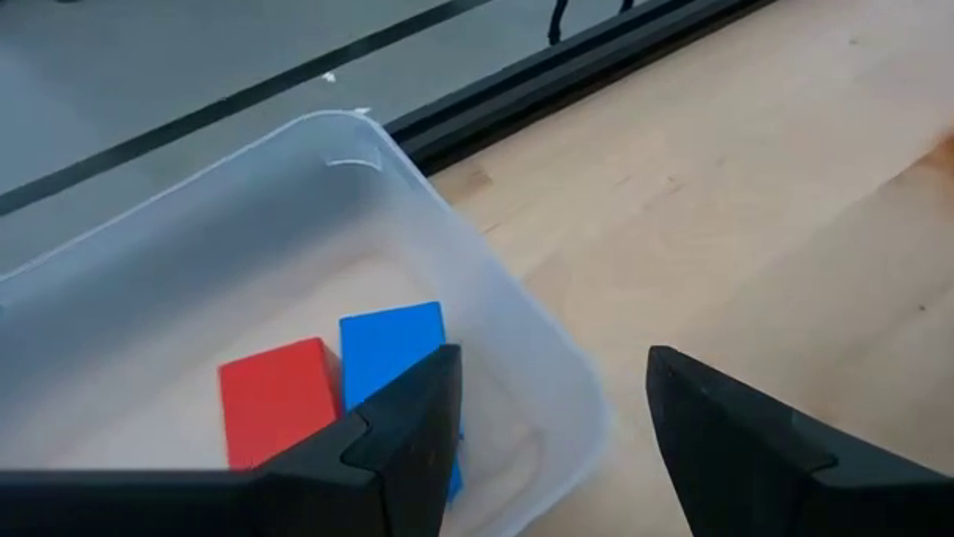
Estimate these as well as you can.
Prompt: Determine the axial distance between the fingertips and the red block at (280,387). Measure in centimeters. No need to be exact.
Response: 3

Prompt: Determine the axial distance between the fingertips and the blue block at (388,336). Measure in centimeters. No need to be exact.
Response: 4

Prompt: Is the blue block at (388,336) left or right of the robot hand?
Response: left

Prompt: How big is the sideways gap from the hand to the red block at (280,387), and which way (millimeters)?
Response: left 74

